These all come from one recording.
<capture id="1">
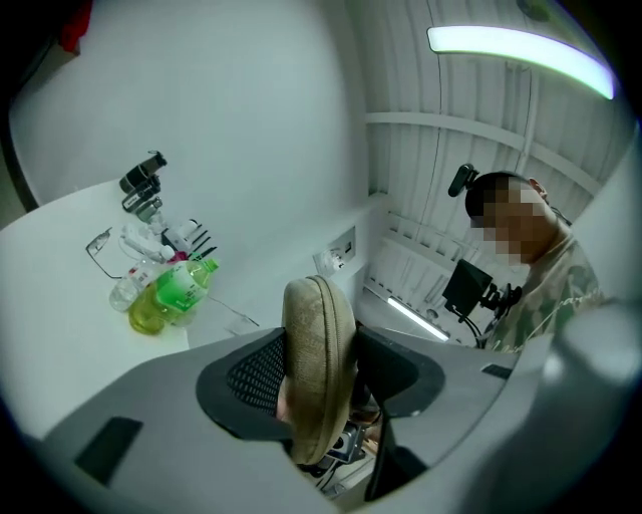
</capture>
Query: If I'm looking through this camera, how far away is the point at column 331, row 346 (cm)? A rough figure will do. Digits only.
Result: 8
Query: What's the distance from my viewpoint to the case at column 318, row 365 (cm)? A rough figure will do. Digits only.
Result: 8
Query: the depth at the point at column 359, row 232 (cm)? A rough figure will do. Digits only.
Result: 170
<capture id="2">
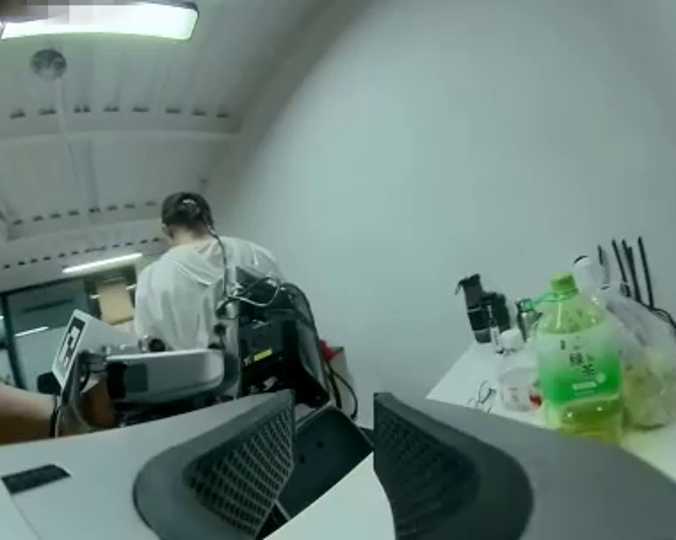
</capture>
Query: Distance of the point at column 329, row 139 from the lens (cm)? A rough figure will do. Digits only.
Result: 142
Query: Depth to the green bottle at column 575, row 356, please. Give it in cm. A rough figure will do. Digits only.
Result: 25
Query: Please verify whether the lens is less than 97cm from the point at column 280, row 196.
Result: No
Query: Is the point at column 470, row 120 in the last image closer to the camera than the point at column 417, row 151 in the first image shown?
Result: Yes
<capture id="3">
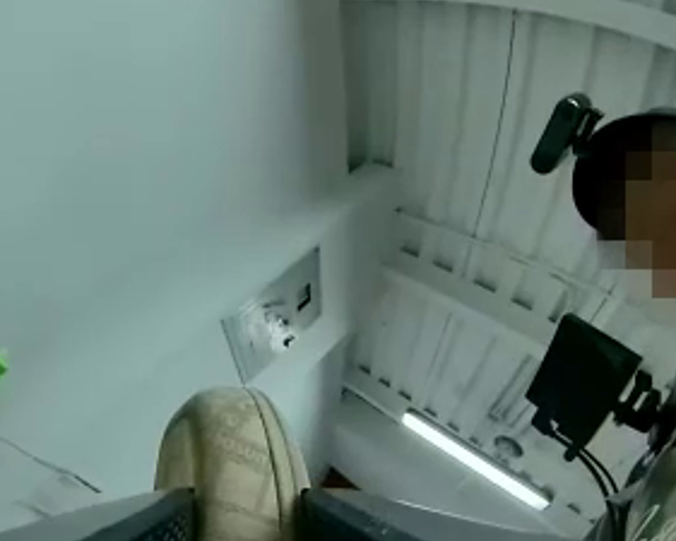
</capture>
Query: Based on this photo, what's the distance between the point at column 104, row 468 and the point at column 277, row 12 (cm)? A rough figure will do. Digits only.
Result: 184
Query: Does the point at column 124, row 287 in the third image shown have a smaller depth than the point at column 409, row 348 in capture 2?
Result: Yes
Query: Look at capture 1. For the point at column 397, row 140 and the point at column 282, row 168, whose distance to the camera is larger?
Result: point at column 397, row 140
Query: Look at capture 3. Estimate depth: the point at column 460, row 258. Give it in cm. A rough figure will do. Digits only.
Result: 216
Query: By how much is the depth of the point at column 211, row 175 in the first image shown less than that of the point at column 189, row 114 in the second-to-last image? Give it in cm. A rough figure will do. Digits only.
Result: 115
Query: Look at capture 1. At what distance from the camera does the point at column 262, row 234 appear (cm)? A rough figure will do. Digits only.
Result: 110
